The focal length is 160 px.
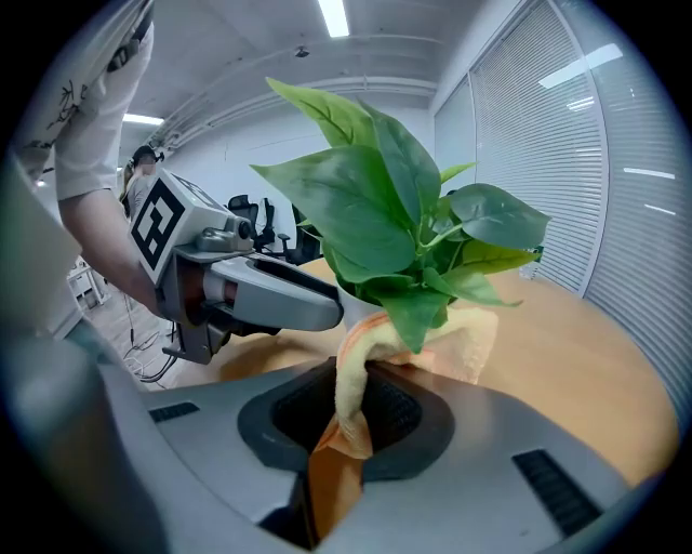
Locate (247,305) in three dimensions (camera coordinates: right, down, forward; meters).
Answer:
(-0.067, 0.019, 0.097)

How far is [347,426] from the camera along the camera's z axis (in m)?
0.090

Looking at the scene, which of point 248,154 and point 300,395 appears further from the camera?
point 248,154

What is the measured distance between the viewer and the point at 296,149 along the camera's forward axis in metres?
2.350

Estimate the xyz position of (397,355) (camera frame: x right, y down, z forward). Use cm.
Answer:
(3.0, 4.9, 9.4)

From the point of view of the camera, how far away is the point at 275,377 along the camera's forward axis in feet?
0.235

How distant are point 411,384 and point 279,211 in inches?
128.76

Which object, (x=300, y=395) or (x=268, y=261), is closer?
(x=300, y=395)

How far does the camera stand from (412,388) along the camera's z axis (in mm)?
64

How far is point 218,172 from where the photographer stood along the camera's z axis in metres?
2.651

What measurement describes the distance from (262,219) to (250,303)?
3.281 metres

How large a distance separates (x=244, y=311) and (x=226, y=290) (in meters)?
0.023

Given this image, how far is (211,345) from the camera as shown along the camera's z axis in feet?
0.390

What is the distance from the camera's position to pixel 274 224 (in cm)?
288.2

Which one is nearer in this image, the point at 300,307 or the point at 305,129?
the point at 300,307

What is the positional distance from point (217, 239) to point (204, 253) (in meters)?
0.017

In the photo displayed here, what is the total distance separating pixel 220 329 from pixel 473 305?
39.8 centimetres

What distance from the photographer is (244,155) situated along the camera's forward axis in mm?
2473

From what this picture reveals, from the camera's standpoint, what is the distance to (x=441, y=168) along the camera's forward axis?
5.810ft

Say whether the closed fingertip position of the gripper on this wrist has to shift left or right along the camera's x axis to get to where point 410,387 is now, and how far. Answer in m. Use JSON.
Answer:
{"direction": "right", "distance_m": 0.035}

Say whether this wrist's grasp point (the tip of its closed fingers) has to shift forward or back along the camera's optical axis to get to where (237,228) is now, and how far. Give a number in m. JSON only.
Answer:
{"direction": "forward", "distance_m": 0.028}

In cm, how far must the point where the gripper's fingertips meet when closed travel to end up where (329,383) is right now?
2.2

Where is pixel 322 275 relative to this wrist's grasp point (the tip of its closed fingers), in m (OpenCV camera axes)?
(-0.062, -0.057, 0.316)

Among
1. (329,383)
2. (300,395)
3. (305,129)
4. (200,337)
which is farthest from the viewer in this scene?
(305,129)

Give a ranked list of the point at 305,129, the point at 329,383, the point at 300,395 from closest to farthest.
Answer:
the point at 300,395 → the point at 329,383 → the point at 305,129

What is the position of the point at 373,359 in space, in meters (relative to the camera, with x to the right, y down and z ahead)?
(0.015, 0.051, 0.094)

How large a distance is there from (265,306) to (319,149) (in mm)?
3108
